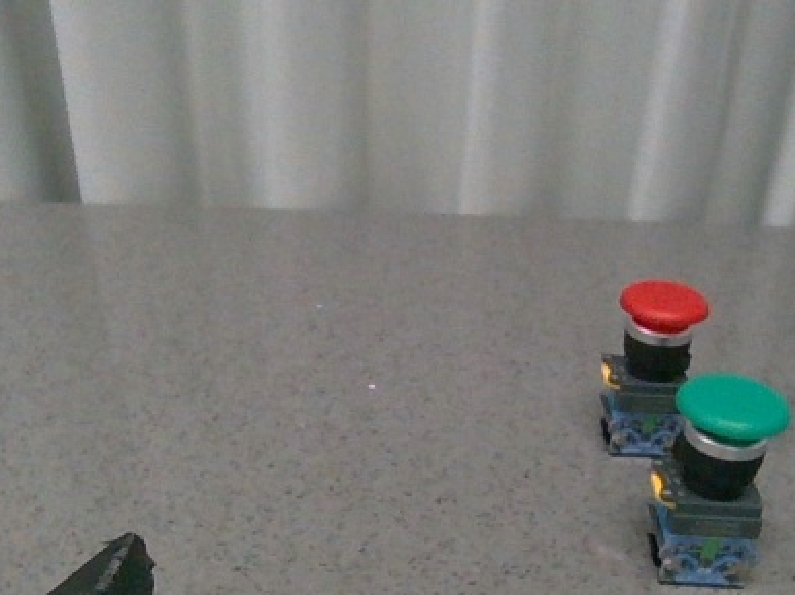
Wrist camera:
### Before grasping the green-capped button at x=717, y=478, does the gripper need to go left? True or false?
false

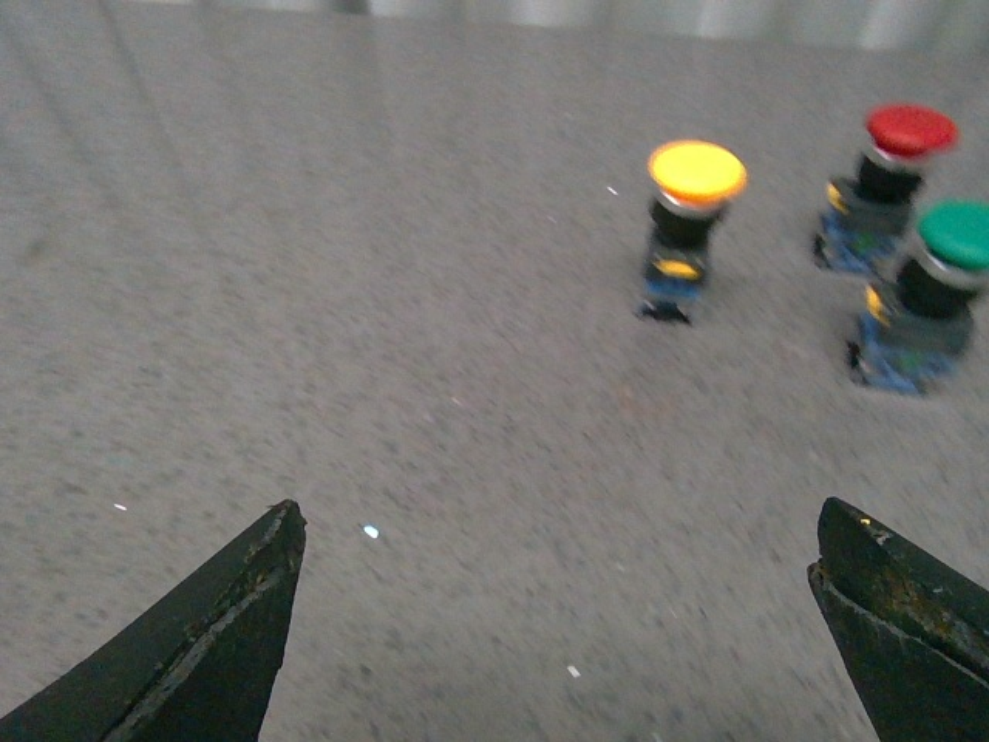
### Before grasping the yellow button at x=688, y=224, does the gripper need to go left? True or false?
false

